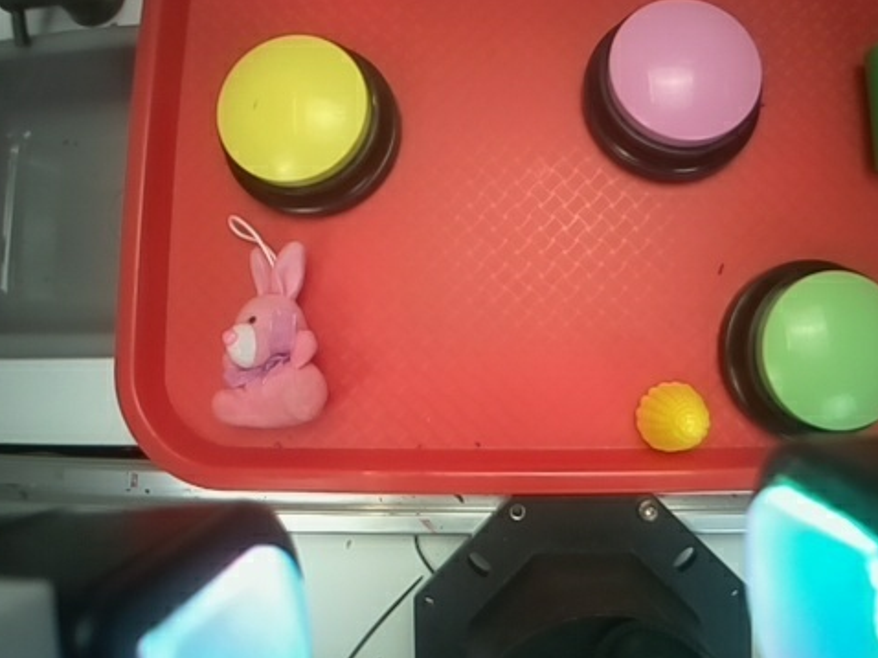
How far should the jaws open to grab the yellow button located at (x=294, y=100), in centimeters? Roughly 7.0 centimeters.
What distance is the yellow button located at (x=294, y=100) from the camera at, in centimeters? Depth: 26.7 centimeters.
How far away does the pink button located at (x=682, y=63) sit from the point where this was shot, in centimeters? Somewhere near 27.6 centimeters.
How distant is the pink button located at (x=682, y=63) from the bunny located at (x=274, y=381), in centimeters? ~23.5 centimeters
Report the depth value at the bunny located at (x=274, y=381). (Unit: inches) Looks like 10.6 inches.
